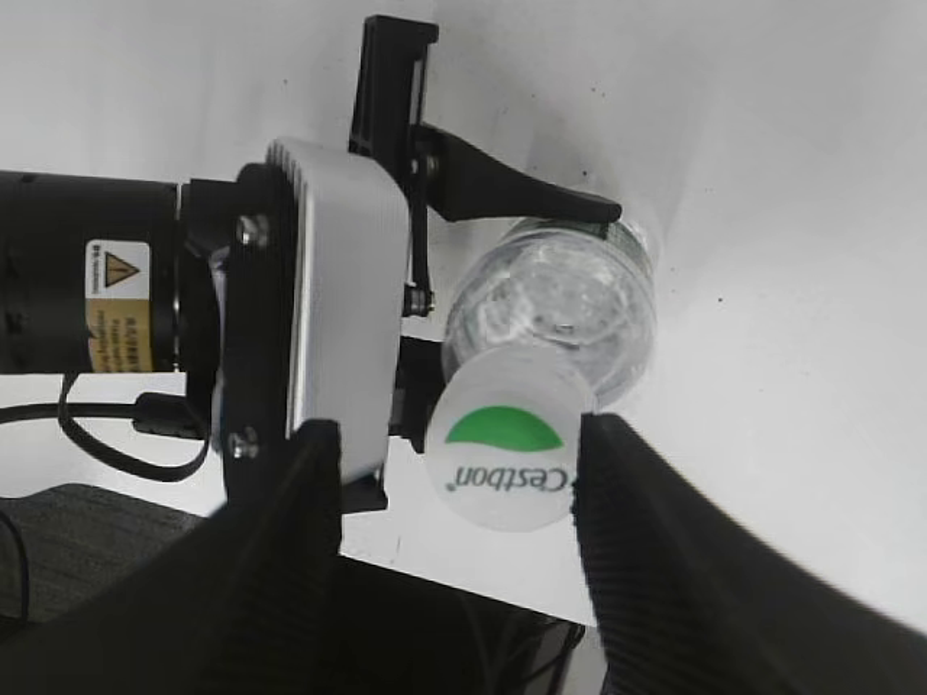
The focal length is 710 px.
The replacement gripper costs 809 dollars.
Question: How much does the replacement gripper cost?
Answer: The replacement gripper costs 809 dollars.

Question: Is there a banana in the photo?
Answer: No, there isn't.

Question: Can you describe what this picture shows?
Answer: Black gripper jaws are around the white Cestbon cap of a clear bottle, while another robotic gripper reaches in from the left over a white surface.

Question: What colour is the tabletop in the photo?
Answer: The tabletop is white.

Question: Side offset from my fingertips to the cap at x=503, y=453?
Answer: 0.8 centimeters to the right

